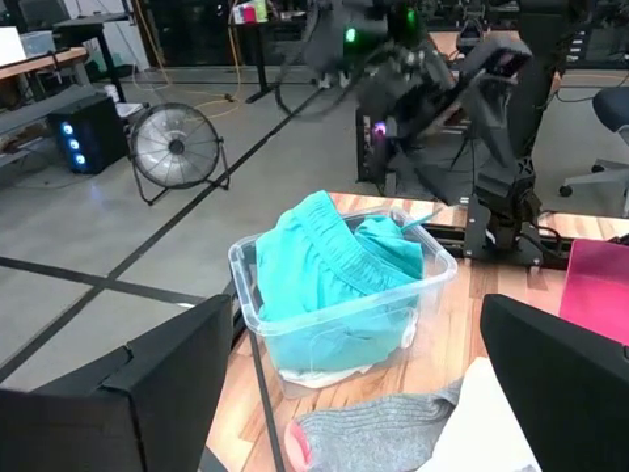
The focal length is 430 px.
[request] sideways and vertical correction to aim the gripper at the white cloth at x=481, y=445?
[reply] 15.8 centimetres to the right and 30.8 centimetres down
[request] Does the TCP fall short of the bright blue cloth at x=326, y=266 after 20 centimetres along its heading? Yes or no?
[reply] yes
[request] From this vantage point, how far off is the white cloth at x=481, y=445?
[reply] 45.6 centimetres
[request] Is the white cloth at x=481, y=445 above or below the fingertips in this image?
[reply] below
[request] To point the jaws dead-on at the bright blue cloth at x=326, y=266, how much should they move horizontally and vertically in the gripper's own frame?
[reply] 0.9 centimetres to the left and 15.6 centimetres down
